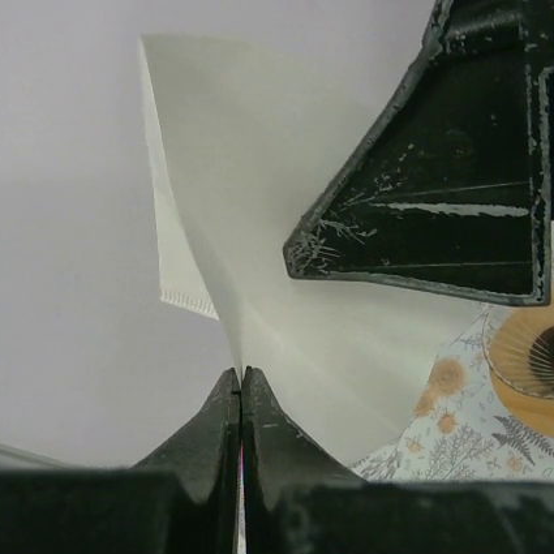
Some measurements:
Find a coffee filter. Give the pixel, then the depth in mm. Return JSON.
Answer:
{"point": [254, 196], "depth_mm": 173}
